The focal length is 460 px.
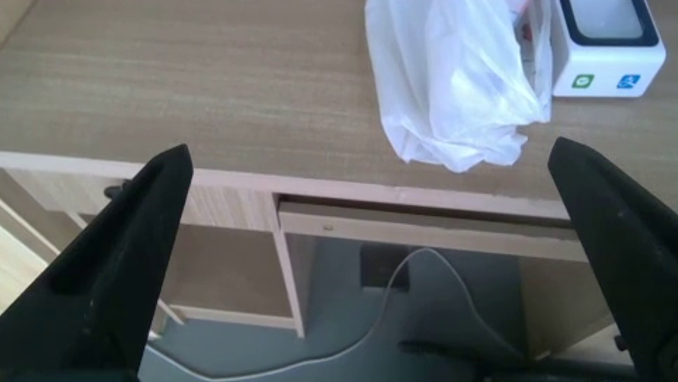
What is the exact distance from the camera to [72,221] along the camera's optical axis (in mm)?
609

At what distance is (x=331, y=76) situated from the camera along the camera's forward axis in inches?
18.07

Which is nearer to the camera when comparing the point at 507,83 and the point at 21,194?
the point at 507,83

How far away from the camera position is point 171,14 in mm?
502

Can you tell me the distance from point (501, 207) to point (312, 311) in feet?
2.311

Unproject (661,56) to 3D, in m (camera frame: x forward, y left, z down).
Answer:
(0.419, -0.294, -0.122)

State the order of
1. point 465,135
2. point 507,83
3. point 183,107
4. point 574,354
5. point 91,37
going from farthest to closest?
1. point 574,354
2. point 91,37
3. point 183,107
4. point 465,135
5. point 507,83

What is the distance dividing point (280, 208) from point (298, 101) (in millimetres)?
115

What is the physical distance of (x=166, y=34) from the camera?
0.485 metres

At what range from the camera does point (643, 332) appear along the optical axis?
0.092 metres

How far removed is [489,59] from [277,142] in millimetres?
191

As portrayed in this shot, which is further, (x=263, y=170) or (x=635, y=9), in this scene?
(x=635, y=9)

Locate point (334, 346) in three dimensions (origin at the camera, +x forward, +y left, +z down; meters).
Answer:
(0.989, 0.009, 0.331)

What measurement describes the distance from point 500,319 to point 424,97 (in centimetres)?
80.3

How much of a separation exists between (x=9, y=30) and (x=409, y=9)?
16.69 inches

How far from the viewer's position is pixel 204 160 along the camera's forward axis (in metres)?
0.398

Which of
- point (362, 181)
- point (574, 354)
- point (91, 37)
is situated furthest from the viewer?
point (574, 354)

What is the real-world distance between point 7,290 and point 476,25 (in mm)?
770

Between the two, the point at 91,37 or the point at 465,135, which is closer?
the point at 465,135

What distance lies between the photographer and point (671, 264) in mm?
85

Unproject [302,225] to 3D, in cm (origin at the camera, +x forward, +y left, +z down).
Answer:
(50.3, 4.0, 3.8)

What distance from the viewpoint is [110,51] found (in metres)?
0.468

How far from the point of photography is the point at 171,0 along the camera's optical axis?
516 mm
